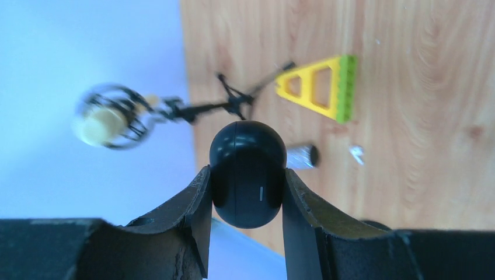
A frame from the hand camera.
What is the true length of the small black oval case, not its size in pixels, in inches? 2.3 in.
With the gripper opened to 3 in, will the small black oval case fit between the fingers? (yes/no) Yes.
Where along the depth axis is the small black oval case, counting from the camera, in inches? 4.6 in.
